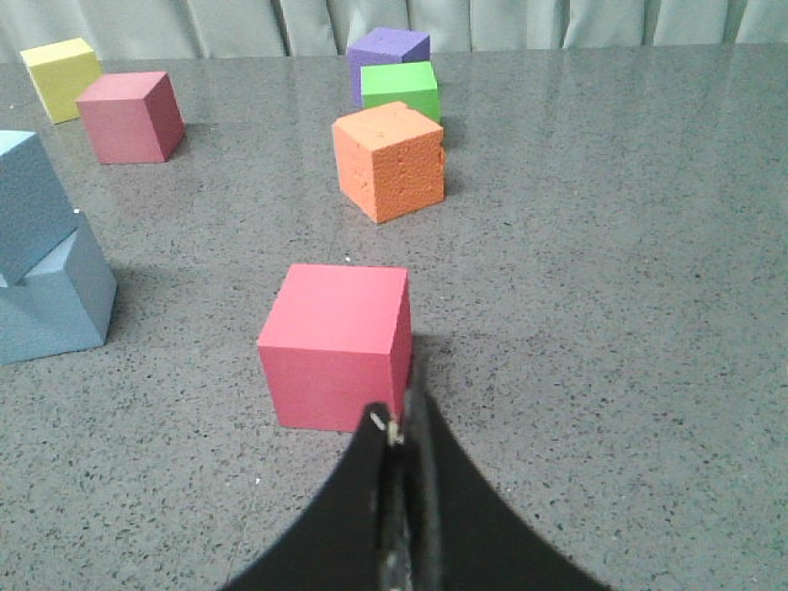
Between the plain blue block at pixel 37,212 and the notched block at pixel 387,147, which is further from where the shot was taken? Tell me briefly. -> The notched block, I'd say.
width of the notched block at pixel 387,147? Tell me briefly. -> About 3.3 inches, judging by the image.
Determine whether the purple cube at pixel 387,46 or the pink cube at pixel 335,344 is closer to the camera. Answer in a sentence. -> The pink cube is closer to the camera.
